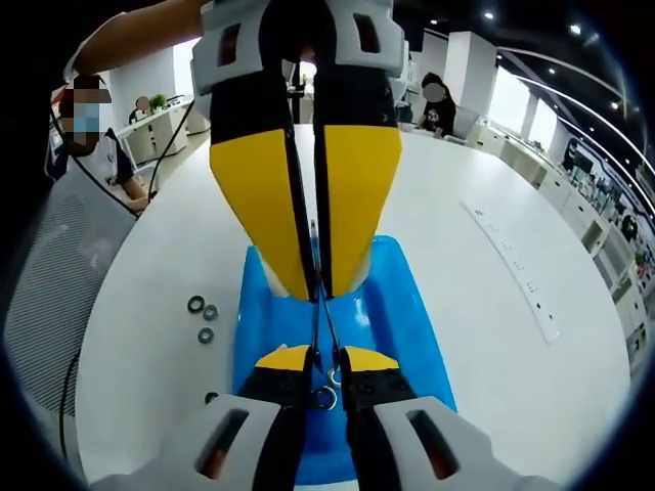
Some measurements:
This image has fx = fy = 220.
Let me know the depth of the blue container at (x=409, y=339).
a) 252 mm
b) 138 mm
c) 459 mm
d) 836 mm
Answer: b
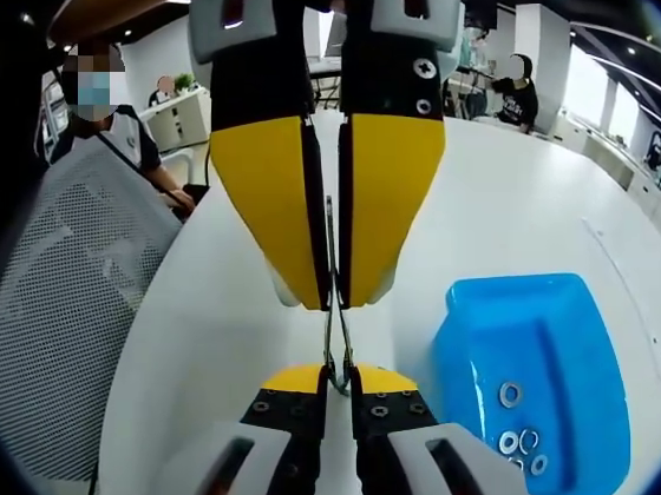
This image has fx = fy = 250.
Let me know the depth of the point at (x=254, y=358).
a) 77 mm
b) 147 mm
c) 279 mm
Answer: b
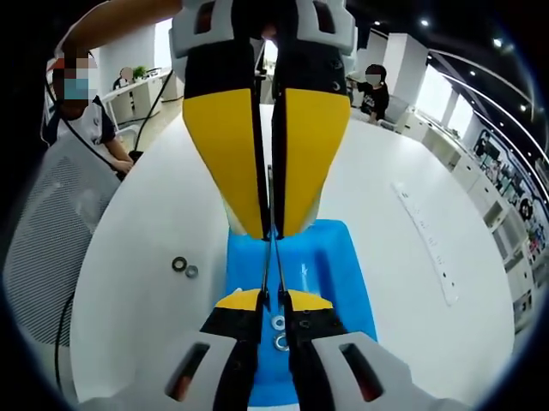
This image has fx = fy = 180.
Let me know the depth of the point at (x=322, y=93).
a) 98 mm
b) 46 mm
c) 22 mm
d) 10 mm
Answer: b
